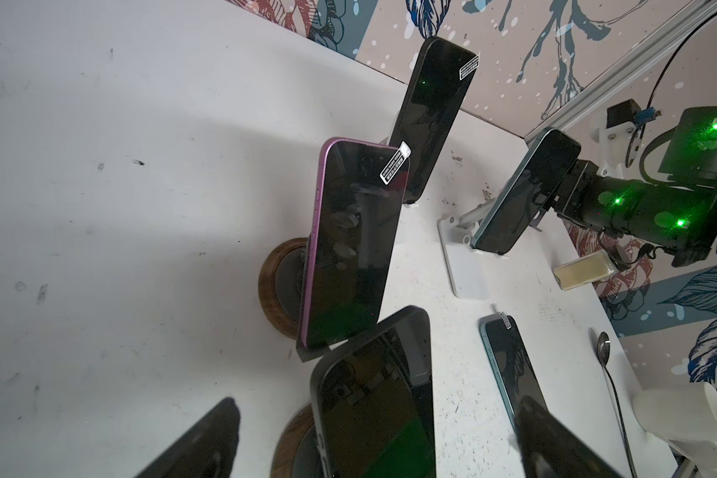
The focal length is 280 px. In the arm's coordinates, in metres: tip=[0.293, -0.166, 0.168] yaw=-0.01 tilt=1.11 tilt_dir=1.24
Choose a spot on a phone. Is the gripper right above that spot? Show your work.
Phone: pixel (380, 416)
Going straight down, the gripper lands at: (334, 413)
Gap right in the image ≈ 0.029 m
Gap up in the image ≈ 0.000 m
Image right, in the arm's axes = (cos(yaw), sin(yaw)) = (cos(-0.01), sin(-0.01)) = (1.000, -0.010)
Image up, in the arm's axes = (-sin(yaw), cos(yaw)) = (0.010, 1.000)
Move = gap right × image right + gap up × image up = 0.029 × (1.000, -0.010) + 0.000 × (0.010, 1.000) = (0.029, 0.000) m
New position = tip + move = (0.293, -0.166) + (0.029, 0.000) = (0.322, -0.166) m
Length of the move = √(0.029² + 0.000²) = 0.029 m
Lined up (within 0.02 m)? 0.029 ≥ 0.02, so no
